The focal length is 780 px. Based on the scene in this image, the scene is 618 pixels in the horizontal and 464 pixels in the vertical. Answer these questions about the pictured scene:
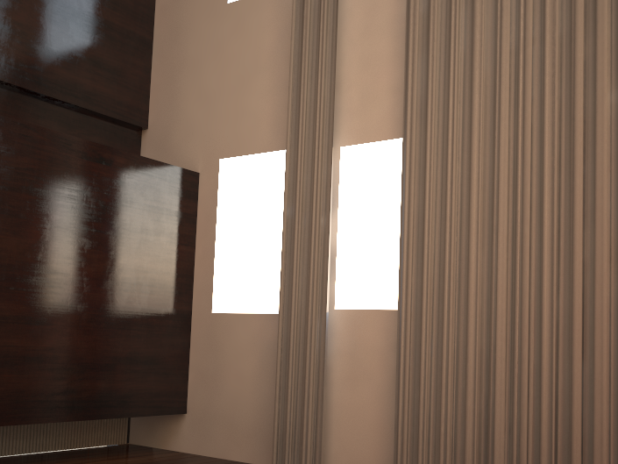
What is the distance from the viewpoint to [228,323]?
5.47 meters

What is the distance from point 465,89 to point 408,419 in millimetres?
1952

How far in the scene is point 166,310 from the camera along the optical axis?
18.0 feet

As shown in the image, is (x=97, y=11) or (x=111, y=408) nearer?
(x=111, y=408)

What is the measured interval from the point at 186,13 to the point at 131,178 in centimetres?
163

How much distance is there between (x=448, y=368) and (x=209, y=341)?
1917 mm

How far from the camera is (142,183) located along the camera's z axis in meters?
5.35

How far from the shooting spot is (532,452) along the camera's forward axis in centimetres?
409

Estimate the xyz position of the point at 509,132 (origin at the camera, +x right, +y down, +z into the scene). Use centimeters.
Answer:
(112, -55, 441)

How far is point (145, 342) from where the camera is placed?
529 cm

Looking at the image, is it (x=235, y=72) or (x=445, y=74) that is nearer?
(x=445, y=74)

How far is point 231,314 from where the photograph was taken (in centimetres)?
546

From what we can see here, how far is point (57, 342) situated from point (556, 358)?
290 cm

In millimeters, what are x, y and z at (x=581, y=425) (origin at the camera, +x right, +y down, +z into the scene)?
(1387, 988, 3970)

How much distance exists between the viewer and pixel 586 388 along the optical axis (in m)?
3.97

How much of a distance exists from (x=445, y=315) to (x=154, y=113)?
303 cm

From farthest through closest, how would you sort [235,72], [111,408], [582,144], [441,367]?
[235,72] → [111,408] → [441,367] → [582,144]

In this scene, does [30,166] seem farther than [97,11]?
No

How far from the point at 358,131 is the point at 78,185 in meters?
1.82

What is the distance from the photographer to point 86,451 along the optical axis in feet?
17.6

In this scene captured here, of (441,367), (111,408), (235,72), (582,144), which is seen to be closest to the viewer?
(582,144)

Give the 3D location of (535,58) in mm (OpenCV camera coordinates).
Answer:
(1247, -956, 4395)

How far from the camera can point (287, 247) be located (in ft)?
17.0
